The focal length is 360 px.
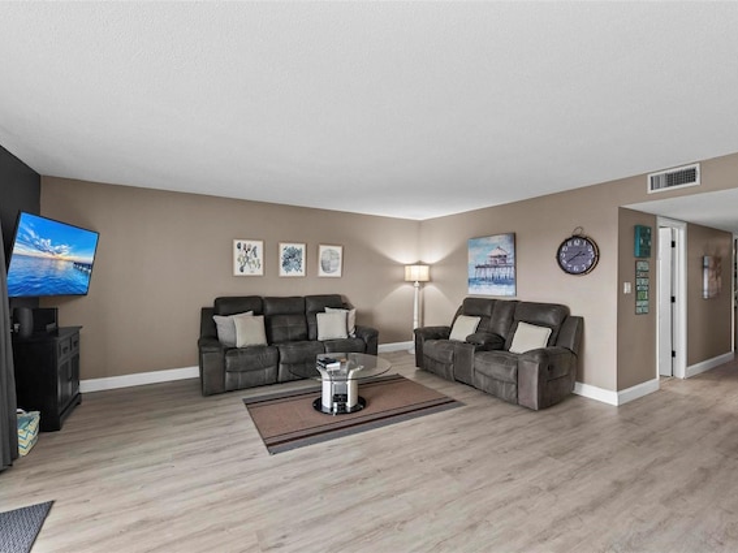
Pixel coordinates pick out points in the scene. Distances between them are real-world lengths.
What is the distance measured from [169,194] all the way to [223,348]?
7.02 feet

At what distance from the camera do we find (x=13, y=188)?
340 centimetres

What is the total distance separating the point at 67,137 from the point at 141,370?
9.19 feet

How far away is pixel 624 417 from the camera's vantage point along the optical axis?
3435 millimetres

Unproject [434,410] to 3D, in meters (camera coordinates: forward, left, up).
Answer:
(3.60, -0.66, -1.36)

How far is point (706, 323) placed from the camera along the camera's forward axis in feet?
16.7

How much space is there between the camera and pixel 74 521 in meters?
2.04

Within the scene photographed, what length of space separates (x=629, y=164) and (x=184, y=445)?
460 centimetres

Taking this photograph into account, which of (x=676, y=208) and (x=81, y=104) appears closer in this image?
(x=81, y=104)

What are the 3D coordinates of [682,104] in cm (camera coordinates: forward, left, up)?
(212, -192, 105)

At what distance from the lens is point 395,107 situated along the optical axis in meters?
2.28

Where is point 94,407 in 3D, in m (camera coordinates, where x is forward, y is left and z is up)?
(3.74, 2.77, -1.33)

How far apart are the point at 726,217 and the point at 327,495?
5.58m

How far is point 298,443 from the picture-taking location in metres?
2.93

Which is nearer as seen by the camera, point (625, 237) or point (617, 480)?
point (617, 480)

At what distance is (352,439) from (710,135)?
143 inches

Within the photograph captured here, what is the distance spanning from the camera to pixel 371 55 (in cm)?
174

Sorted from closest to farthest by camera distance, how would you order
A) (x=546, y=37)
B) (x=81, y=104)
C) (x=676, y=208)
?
1. (x=546, y=37)
2. (x=81, y=104)
3. (x=676, y=208)

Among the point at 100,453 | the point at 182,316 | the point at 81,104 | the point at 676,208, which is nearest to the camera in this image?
the point at 81,104

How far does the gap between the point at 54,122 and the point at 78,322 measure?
2515 millimetres

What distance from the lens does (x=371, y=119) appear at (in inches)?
97.1

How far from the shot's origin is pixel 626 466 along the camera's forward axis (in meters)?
2.54

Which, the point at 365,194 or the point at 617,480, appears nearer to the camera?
the point at 617,480
